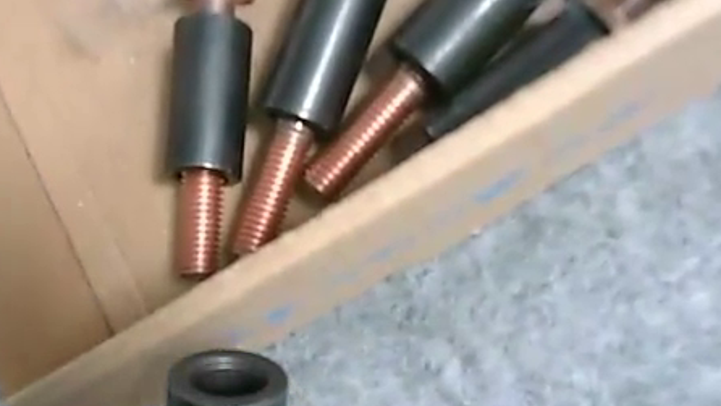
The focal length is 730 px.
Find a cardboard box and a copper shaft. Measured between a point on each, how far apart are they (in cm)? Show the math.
Cardboard box: at (12, 33), depth ≈ 19.4 cm
Copper shaft: at (367, 131), depth ≈ 15.0 cm
Gap in the image plane ≈ 9.5 cm
Depth gap = 19.4 - 15.0 = 4.4 cm
Distance = √(gap in the image plane² + depth gap²) = √(9.5² + 4.4²) = 10.5 cm
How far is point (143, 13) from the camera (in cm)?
18.1
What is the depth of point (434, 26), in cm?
14.3
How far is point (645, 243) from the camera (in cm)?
13.9
